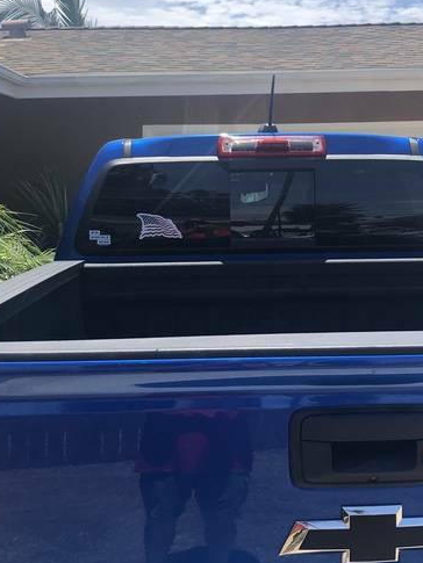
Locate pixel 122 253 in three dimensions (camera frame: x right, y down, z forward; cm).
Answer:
(-39, -12, 351)

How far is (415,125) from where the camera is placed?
1140 centimetres

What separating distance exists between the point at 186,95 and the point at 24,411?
9.53 m

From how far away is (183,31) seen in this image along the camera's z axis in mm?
13324

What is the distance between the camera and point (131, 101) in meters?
11.4

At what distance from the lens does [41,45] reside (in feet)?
41.4

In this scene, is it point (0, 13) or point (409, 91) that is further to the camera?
point (0, 13)

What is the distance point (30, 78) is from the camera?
10277 millimetres

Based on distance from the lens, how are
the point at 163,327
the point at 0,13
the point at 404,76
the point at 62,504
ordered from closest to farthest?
the point at 62,504 → the point at 163,327 → the point at 404,76 → the point at 0,13

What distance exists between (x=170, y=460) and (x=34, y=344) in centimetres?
37

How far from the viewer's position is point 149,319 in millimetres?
3425

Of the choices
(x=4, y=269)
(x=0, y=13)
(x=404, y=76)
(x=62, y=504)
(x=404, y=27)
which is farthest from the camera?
(x=0, y=13)

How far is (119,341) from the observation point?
1.60 m

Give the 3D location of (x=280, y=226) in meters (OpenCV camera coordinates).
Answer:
(0.31, -0.25, 3.58)

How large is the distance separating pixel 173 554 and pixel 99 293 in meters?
2.04

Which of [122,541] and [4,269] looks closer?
[122,541]

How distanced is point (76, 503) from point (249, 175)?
2.35 metres

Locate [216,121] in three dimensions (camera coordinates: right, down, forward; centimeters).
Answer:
(8, -229, 1130)

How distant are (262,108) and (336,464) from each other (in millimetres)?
10018

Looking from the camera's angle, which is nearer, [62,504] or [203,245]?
[62,504]

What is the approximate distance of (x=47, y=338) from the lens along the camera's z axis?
112 inches

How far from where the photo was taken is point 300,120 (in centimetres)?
1137

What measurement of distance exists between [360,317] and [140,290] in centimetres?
97
